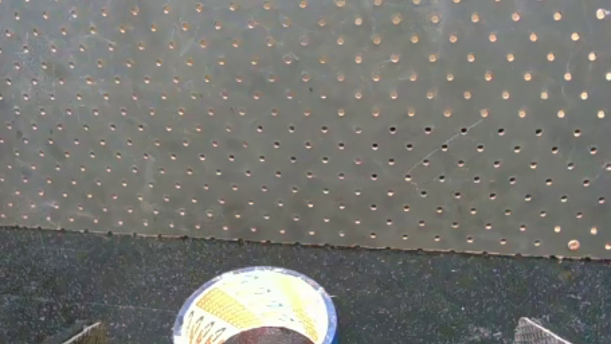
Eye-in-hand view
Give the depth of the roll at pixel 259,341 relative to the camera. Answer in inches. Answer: about 11.4 inches
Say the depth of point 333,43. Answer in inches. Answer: about 12.4 inches
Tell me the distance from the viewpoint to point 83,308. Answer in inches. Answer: about 12.9 inches
